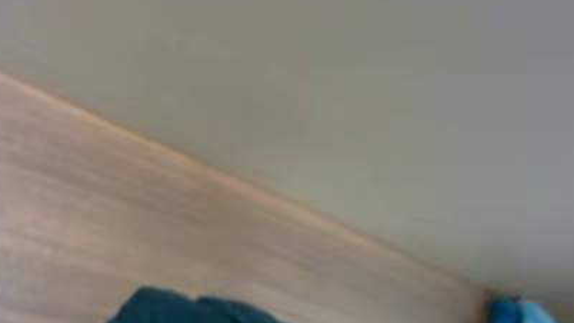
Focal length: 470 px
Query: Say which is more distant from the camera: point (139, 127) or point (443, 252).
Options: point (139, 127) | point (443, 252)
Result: point (443, 252)
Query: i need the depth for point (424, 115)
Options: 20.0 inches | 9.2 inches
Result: 20.0 inches
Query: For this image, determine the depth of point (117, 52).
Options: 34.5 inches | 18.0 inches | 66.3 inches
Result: 18.0 inches
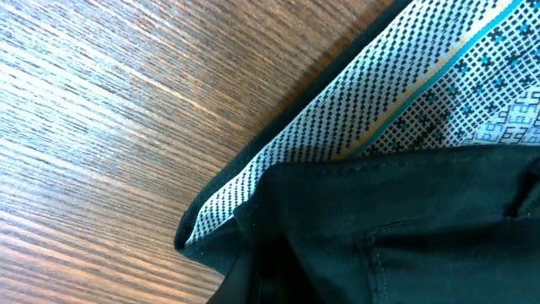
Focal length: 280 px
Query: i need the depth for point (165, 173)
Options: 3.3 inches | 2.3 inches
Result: 3.3 inches
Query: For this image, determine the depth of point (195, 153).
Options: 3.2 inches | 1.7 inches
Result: 3.2 inches
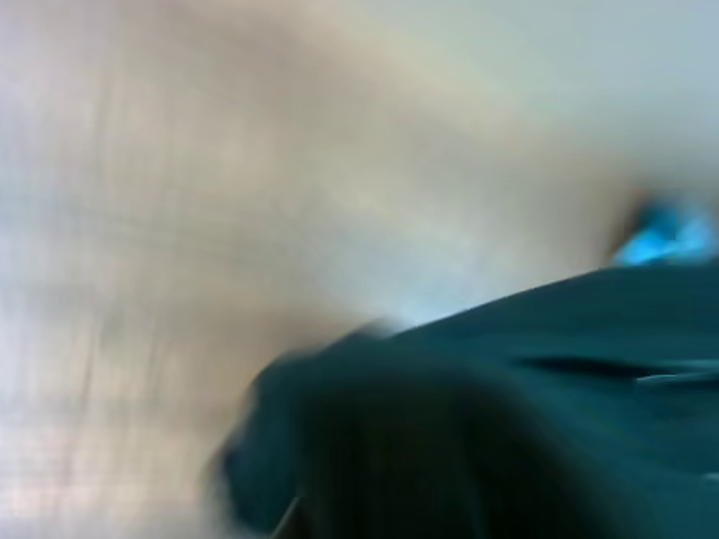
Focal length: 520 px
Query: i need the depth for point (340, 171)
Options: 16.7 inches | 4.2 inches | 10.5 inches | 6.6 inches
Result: 16.7 inches
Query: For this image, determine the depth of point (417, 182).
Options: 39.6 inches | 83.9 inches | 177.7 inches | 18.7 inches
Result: 18.7 inches
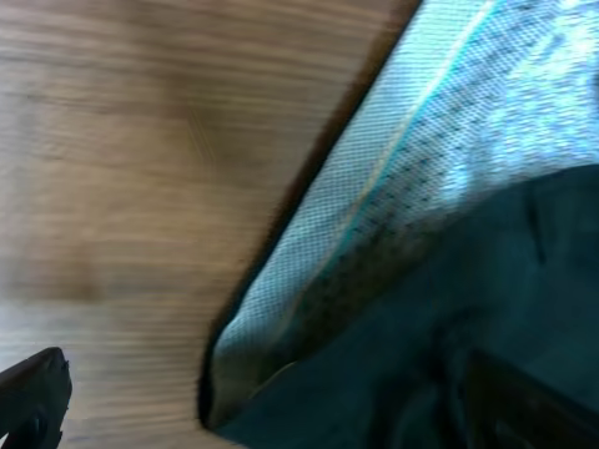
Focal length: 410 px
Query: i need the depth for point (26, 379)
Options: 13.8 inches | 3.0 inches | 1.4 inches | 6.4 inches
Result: 3.0 inches
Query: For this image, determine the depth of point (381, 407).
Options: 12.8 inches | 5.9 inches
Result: 5.9 inches
